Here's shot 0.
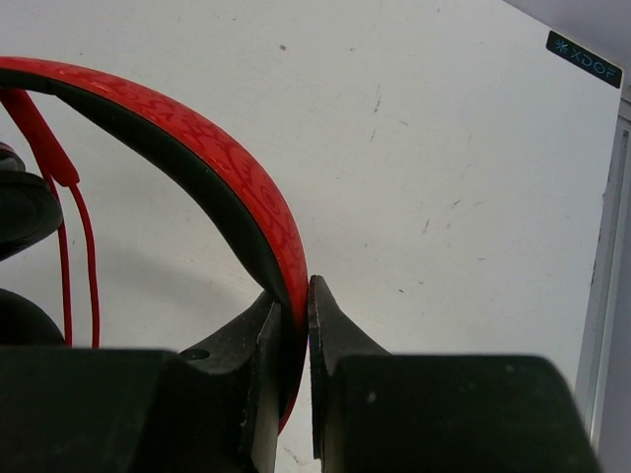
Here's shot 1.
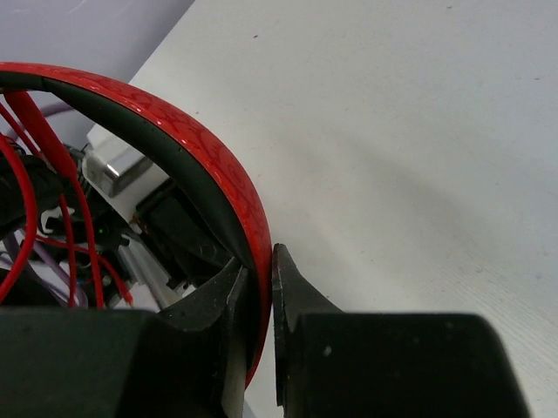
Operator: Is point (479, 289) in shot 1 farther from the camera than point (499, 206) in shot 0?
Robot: no
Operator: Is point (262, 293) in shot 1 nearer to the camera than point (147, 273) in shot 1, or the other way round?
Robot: point (262, 293) in shot 1
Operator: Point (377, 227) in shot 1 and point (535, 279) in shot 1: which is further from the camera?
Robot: point (377, 227) in shot 1
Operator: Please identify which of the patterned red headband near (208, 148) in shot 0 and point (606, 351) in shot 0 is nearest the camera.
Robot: the patterned red headband near (208, 148) in shot 0
